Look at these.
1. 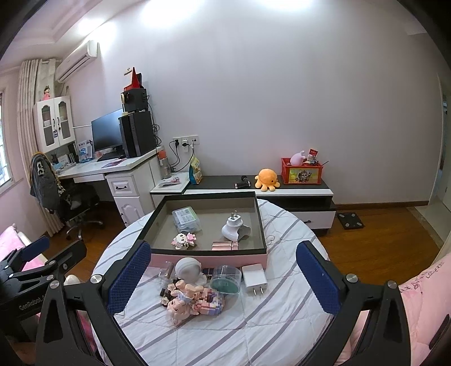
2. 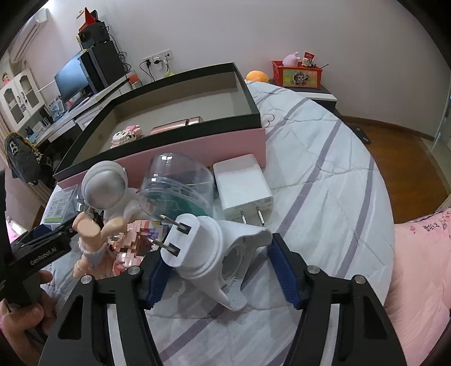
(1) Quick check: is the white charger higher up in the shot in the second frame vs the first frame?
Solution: Yes
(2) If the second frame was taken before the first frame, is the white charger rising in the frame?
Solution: No
